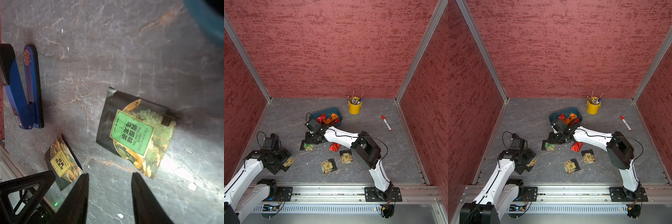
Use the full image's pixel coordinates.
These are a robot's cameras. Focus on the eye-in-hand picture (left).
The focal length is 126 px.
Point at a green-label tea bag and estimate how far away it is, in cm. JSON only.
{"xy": [135, 131], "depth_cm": 15.1}
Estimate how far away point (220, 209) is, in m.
0.120
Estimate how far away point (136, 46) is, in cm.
14.1
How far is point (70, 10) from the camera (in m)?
0.186
